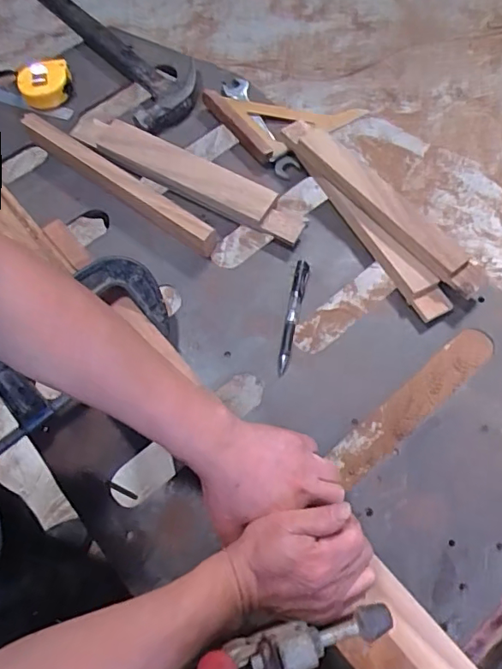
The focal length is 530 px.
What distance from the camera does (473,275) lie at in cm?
59.4

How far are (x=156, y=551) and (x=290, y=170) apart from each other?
18.64 inches

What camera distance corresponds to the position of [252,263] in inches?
25.07

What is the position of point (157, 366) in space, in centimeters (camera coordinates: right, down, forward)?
(-7.4, 2.5, 41.5)

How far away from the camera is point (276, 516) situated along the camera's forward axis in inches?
16.78

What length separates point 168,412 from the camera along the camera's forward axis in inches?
16.29

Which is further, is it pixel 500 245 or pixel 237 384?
pixel 500 245

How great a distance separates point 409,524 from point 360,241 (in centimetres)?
32.0

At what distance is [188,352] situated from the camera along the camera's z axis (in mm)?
586

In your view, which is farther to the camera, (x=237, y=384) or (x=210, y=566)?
(x=237, y=384)

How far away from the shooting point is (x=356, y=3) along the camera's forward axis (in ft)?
6.38

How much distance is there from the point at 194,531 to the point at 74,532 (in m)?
0.84

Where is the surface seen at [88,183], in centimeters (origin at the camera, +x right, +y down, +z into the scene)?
(-21.1, -19.6, 68.4)

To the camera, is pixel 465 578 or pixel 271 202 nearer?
pixel 465 578

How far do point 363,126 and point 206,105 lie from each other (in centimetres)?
115.4

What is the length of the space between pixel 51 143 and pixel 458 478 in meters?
0.62

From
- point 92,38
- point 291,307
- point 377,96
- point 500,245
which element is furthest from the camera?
point 377,96

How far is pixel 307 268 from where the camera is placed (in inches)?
24.17

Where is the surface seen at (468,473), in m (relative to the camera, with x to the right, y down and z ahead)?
(0.221, 0.142, 0.538)

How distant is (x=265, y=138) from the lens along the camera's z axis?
2.245 feet

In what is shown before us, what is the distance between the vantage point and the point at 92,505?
1.726 feet

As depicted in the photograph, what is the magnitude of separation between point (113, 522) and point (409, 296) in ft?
1.30

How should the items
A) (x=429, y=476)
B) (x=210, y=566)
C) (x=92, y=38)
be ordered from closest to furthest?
(x=210, y=566) → (x=429, y=476) → (x=92, y=38)
